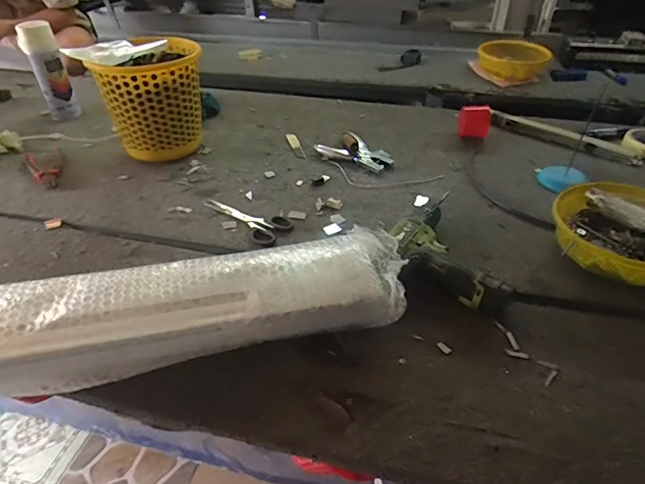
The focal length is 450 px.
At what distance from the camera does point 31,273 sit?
0.65 metres

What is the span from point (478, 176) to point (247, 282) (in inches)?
20.15

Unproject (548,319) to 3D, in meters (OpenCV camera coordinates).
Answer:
(0.286, 0.099, 0.566)

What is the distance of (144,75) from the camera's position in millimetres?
740

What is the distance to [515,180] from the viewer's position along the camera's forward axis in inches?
32.00

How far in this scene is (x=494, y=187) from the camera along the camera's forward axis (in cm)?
79.4

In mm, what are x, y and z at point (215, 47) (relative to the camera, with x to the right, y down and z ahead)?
(-382, -695, 1598)

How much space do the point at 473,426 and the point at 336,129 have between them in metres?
0.68

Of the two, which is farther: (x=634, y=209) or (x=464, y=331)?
(x=634, y=209)

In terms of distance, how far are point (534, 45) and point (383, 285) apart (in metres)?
1.29

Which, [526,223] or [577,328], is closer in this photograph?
[577,328]

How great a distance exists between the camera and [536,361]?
51.8 centimetres

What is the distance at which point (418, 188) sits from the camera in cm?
80.2

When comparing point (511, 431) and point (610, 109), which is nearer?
point (511, 431)

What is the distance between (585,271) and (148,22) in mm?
1902

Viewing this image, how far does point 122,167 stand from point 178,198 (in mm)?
171

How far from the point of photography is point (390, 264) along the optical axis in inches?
22.01

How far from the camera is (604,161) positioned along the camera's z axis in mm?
873

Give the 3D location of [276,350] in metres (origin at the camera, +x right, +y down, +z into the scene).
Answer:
(-0.056, 0.132, 0.542)

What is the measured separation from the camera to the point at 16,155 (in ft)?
2.92

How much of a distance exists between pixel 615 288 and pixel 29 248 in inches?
33.08

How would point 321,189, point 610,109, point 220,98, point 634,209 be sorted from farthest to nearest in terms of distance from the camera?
point 610,109 > point 220,98 > point 321,189 > point 634,209

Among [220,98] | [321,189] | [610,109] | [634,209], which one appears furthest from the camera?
[610,109]
